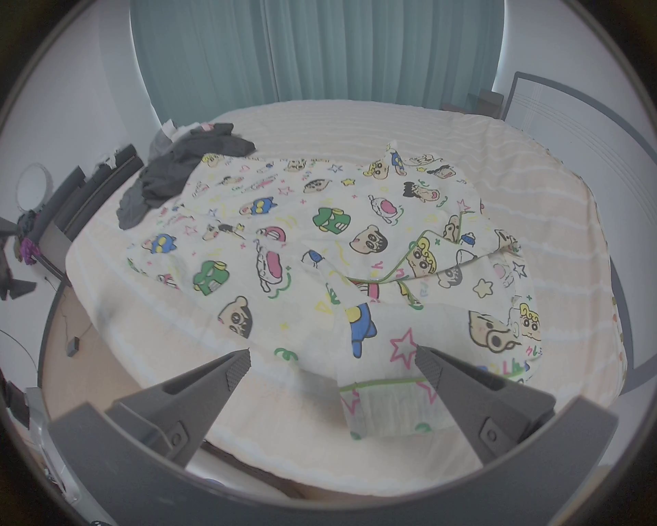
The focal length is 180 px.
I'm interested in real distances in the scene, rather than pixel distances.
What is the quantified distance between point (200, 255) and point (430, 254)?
27.8 cm

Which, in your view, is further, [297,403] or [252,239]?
[252,239]

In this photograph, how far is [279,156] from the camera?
0.36 metres

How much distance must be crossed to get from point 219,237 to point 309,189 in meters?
0.15

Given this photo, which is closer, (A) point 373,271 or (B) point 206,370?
(B) point 206,370

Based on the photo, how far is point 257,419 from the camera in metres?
0.11

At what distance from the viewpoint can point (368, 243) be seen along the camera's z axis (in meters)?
0.20

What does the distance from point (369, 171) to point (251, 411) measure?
1.188ft

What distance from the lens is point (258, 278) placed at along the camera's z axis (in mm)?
175

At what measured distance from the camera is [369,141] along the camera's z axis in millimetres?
390

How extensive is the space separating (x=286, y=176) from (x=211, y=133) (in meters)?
0.36

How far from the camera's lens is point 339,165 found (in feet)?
1.00

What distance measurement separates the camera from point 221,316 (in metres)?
0.15

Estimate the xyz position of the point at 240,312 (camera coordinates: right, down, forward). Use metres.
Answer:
(-0.083, 0.046, 0.154)

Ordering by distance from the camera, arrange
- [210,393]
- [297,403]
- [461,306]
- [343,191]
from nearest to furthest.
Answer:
1. [210,393]
2. [297,403]
3. [461,306]
4. [343,191]

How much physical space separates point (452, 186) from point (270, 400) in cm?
33.7

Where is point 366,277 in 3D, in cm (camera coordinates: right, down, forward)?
(3.9, 1.4, 17.4)

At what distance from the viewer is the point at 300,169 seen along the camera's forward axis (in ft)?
1.01

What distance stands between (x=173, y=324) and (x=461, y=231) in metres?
0.36

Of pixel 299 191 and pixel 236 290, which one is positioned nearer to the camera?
pixel 236 290

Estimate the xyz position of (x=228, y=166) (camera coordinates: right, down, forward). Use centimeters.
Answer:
(-22.0, -21.2, 32.8)

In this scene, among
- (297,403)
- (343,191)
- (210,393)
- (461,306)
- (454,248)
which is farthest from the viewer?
(343,191)

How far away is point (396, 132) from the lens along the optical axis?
1.466 feet
